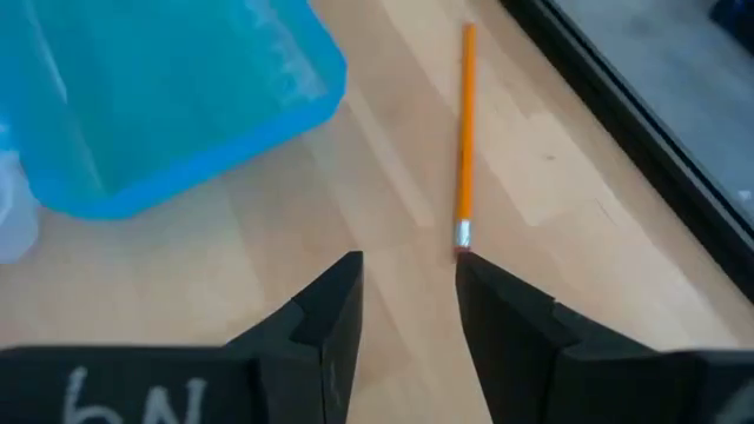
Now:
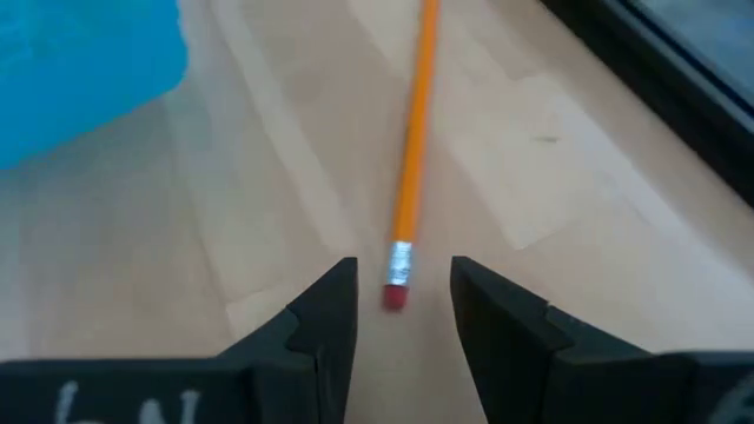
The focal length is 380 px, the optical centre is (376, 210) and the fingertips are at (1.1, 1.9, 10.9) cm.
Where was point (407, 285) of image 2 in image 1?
[469, 247]
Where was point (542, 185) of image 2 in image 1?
[546, 188]
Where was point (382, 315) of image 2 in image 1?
[454, 265]
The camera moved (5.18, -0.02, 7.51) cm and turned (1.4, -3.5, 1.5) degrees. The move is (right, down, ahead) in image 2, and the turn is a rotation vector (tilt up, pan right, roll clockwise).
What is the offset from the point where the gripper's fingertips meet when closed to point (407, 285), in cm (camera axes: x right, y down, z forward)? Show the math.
Match in image 1: (469, 247)
Lens distortion: small
Corrected for the turn = (469, 247) rotated by (-1.4, 3.5, -1.5) degrees = (495, 254)
Shift in x = 495 - 407 = 88 px
Pixels from centre = 495 - 376 = 119 px
Depth = (focal length * move right - pixels from centre * move ahead) / shift = (380 * 5.18 - 119 * 7.51) / 88 = (1968.4 - 893.69) / 88 = 1074.71 / 88 = 12.2 cm
Right of the camera = (x - centre x) * depth / focal length = (407 - 376) * 12.2 / 380 = 1.0 cm
Down from the camera = (y - centre y) * depth / focal length = (285 - 210) * 12.2 / 380 = 2.4 cm
From the fingertips = (right, down, depth) - fingertips = (1.0, 2.4, 12.2) - (1.1, 1.9, 10.9) = (-0.1, 0.5, 1.3) cm
If I closed now, would that point be between the fingertips? maybe
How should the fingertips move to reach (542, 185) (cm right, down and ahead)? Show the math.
Match in image 1: (546, 188)
Lens distortion: small
Corrected for the turn = (546, 188) rotated by (-1.4, 3.5, -1.5) degrees = (574, 192)
Shift in x = 574 - 542 = 32 px
Pixels from centre = 574 - 376 = 198 px
Depth = (focal length * move right - pixels from centre * move ahead) / shift = (380 * 5.18 - 198 * 7.51) / 32 = (1968.4 - 1486.98) / 32 = 481.42 / 32 = 15.0 cm
Right of the camera = (x - centre x) * depth / focal length = (542 - 376) * 15.0 / 380 = 6.6 cm
Down from the camera = (y - centre y) * depth / focal length = (185 - 210) * 15.0 / 380 = -1.0 cm
From the fingertips = (right, down, depth) - fingertips = (6.6, -1.0, 15.0) - (1.1, 1.9, 10.9) = (5.5, -2.9, 4.1) cm
If I closed now, would that point be between the fingertips? no
